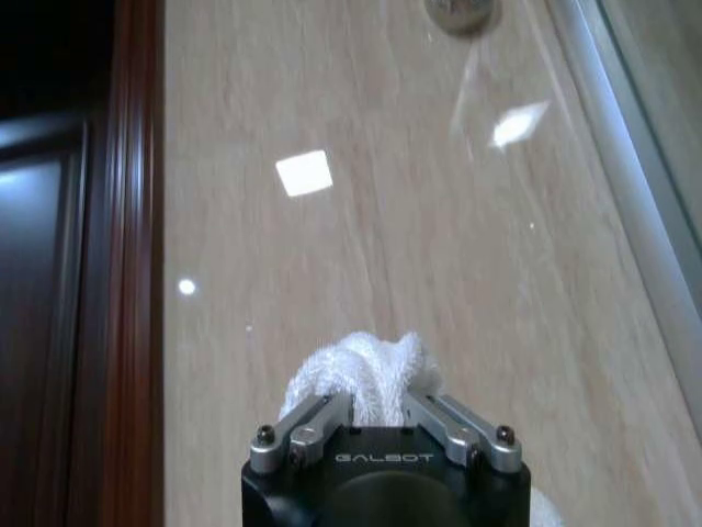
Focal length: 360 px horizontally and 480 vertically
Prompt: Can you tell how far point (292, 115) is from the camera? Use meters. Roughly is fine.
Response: 0.47 m

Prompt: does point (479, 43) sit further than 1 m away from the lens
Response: Nope

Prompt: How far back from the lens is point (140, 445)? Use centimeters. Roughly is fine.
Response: 34 cm

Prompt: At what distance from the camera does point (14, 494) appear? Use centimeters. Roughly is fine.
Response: 46 cm

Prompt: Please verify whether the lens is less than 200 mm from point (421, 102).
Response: Nope

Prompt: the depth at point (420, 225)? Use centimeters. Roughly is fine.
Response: 42 cm

